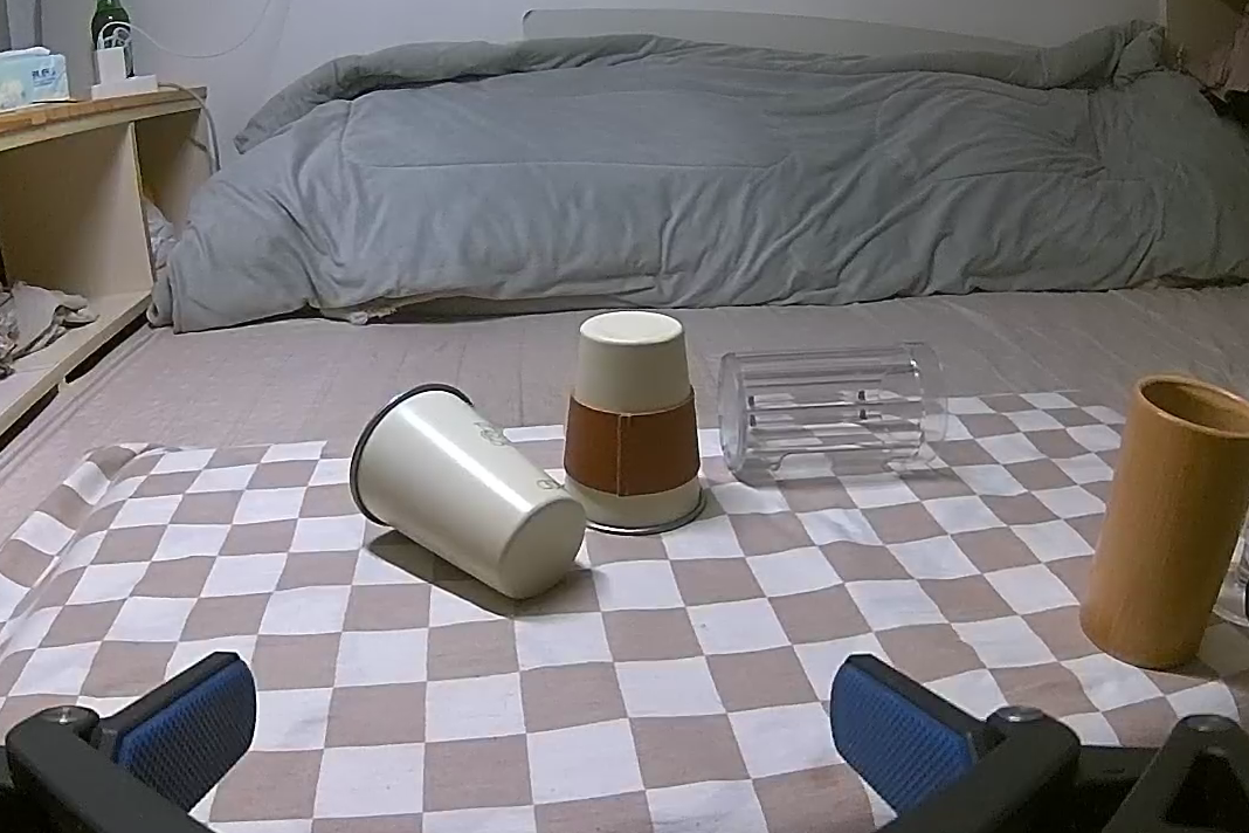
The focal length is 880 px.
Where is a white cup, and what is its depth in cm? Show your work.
Pixel: (430, 472)
Edges: (374, 418), (554, 584)
Size in pixels = √((554 − 374)² + (584 − 418)²) = 245 px
True size ≈ 12.4 cm
Depth = focal length × true size / size in pixels = 880 × 12.4 / 245 = 44.5 cm
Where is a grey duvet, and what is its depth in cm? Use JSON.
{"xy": [646, 171], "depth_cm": 113.4}
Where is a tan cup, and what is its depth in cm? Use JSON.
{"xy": [1191, 455], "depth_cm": 28.6}
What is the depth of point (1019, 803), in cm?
7.5
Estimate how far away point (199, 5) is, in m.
1.284
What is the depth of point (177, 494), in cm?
52.1
